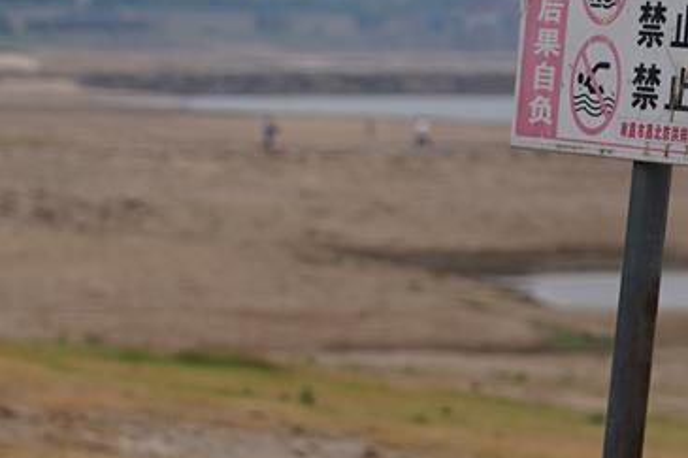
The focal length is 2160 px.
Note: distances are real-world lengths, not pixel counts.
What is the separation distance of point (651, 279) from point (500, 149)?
59761 mm

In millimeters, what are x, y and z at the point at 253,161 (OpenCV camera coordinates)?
(-2450, -1837, 58369)

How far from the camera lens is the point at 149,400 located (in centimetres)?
2225

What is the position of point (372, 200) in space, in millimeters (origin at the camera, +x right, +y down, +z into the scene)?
(668, -673, 51245)

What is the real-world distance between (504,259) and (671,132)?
1491 inches

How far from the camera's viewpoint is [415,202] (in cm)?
5145

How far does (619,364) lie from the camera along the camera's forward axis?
6.81m

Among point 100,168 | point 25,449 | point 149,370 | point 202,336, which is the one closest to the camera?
point 25,449

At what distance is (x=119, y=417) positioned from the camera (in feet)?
68.0

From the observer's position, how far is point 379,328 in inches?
1335

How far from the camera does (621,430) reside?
22.4 ft

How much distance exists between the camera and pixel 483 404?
84.6 ft

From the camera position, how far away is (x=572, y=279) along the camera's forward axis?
41571 millimetres

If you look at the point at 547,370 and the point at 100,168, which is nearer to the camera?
the point at 547,370

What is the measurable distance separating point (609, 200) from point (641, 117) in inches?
1792

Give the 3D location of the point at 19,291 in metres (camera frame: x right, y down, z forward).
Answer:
(-5.19, 1.00, 34.42)

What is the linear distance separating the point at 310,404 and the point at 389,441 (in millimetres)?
2289

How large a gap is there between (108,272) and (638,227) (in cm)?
3025

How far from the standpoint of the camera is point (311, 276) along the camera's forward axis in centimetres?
3801

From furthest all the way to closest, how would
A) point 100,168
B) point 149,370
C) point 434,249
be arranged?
1. point 100,168
2. point 434,249
3. point 149,370

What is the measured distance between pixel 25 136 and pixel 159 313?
107ft

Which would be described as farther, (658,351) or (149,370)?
(658,351)
